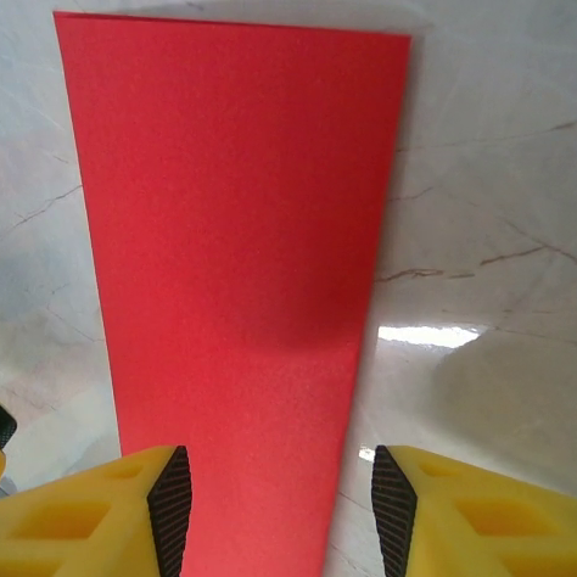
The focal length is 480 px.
The red paper located at (234, 141) is the target. How far do I shift sideways and vertically to align? No need to be exact. Answer in a sentence. Answer: Move the gripper 1 cm left and 6 cm up.
How far past the fingertips, in the pointing direction, is the red paper located at (234, 141)? No need to be exact. Tell me briefly. Answer: Approx. 3 cm.
